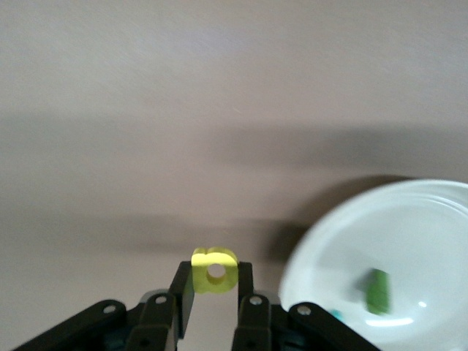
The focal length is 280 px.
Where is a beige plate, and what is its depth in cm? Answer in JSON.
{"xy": [409, 234], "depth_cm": 22.2}
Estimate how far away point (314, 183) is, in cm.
21.8
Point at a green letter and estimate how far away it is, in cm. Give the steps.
Location: (378, 292)
Opposite edges: (377, 270), (377, 314)
Apparent size = 314 - 270 = 44 px
Real size ≈ 3.4 cm
Depth = focal length × real size / apparent size = 280 × 3.4 / 44 = 21.6 cm
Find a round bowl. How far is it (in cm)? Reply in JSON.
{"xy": [336, 270], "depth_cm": 23.4}
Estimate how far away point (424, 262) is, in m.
0.23
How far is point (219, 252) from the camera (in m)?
0.15
